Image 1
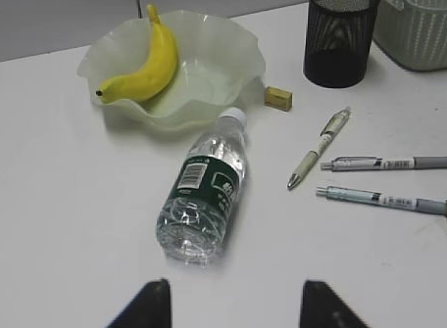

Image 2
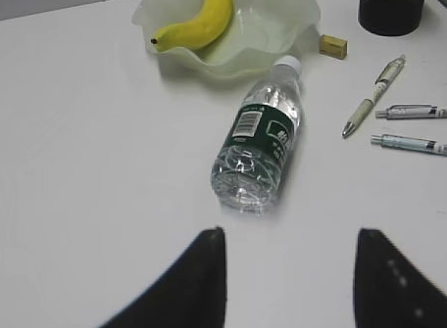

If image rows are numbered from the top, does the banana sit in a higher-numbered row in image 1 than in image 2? Yes
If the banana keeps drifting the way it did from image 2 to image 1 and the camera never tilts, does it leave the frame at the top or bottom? Bottom
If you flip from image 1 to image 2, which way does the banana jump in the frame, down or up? Up
